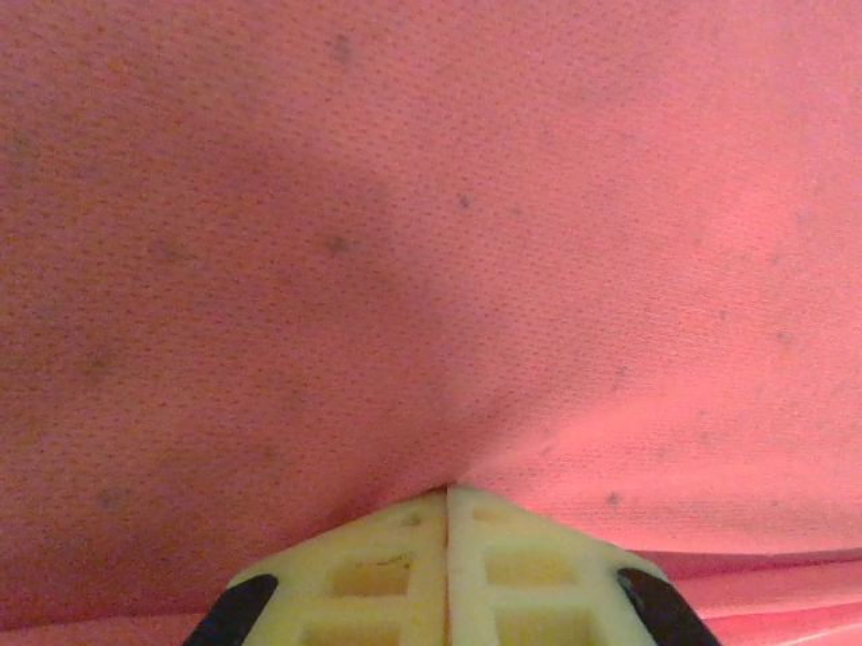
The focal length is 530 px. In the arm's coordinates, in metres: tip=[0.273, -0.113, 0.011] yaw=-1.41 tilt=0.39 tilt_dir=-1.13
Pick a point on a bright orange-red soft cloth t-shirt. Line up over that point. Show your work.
Bright orange-red soft cloth t-shirt: pixel (342, 259)
Spot straight below the gripper: (445, 515)
Gap right in the picture ~ -0.014 m
Gap up in the picture ~ 0.049 m
Picture right, in the arm's axes = (cos(yaw), sin(yaw)) = (cos(-1.41), sin(-1.41)) = (0.160, -0.987)
Picture up, in the arm's axes = (-sin(yaw), cos(yaw)) = (0.987, 0.160)
Move = gap right * picture right + gap up * picture up = -0.014 * (0.160, -0.987) + 0.049 * (0.987, 0.160) = (0.046, 0.022) m
Goal = tip + move = (0.273, -0.113) + (0.046, 0.022) = (0.319, -0.091) m
Length of the move = sqrt(0.046**2 + 0.022**2) = 0.051 m
Lined up before the move (within 0.02 m)? 0.051 >= 0.02, so no
